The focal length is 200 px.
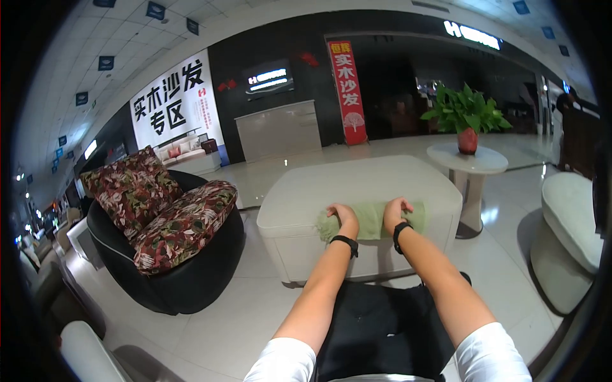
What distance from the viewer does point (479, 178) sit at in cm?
85.7

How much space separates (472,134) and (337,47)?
3.469 metres

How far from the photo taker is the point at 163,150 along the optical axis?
4923 mm

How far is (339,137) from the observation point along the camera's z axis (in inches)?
142.49

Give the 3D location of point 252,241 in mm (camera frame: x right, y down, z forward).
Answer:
(-418, 354, 1300)

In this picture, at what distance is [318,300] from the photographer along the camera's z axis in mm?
289

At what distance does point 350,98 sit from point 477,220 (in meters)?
3.245

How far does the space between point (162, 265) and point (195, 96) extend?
4.875 m

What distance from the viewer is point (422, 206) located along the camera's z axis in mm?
591

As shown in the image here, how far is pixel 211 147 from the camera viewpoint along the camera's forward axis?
14.064 ft

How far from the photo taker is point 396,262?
0.689 metres

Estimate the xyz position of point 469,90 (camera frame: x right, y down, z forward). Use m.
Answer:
(0.875, -0.561, 0.711)

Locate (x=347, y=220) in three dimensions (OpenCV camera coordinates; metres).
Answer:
(0.096, 0.081, 0.518)

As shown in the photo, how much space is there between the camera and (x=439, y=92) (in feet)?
2.978

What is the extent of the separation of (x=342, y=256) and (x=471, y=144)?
1035mm

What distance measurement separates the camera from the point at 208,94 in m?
3.985

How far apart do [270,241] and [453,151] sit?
1.100 m
